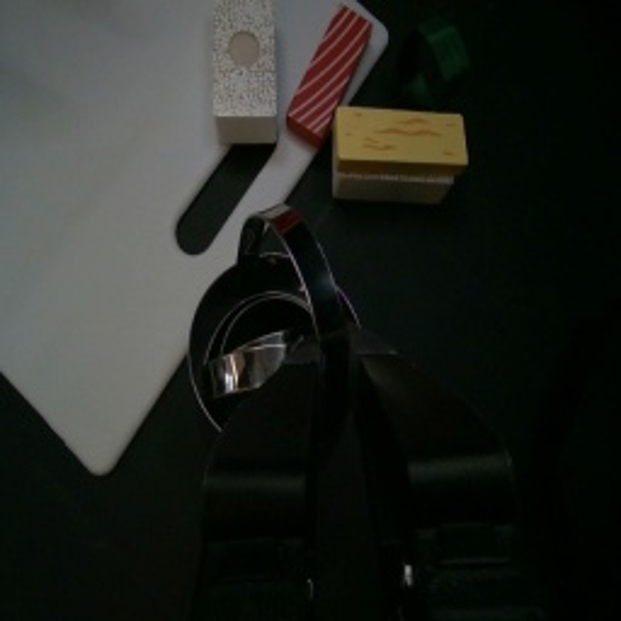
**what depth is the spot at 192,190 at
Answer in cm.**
24.1 cm

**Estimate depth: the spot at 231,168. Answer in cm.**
24.7 cm

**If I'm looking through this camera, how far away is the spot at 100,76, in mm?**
254 mm

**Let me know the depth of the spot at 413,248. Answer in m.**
0.248 m

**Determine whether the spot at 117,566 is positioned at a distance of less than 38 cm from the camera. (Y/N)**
Y

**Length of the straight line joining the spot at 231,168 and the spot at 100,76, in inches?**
4.0 in

